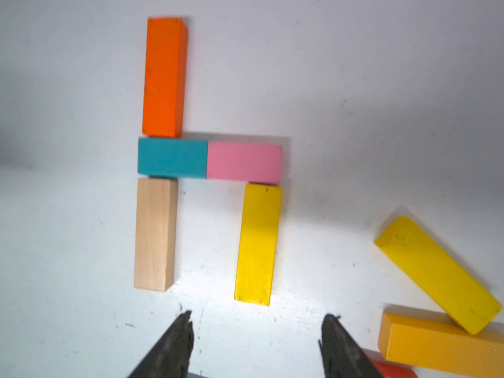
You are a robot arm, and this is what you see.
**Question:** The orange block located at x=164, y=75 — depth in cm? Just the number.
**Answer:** 17.9

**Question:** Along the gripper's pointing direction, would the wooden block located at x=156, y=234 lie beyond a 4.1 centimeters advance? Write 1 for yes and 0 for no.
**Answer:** 1

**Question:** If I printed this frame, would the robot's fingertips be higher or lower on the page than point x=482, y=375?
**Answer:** higher

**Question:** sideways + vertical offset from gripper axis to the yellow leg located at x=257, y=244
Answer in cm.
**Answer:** right by 0.6, then down by 2.1

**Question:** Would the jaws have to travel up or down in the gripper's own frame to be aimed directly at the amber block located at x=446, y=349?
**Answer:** down

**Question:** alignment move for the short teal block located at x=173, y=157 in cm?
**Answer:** left by 6.3, then up by 3.6

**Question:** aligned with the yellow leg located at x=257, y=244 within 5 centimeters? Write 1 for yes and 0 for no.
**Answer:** 1

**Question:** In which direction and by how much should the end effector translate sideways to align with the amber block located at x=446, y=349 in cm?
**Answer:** right by 14.5

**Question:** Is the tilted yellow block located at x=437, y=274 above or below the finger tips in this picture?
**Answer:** above

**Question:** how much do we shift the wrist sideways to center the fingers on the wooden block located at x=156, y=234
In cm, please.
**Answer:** left by 7.8

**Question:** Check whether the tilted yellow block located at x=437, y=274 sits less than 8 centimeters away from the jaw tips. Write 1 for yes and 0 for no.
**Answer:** 0

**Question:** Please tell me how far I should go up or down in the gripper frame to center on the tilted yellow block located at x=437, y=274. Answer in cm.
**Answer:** down by 3.0

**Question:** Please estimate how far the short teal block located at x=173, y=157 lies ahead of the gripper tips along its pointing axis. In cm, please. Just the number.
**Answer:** 11.3

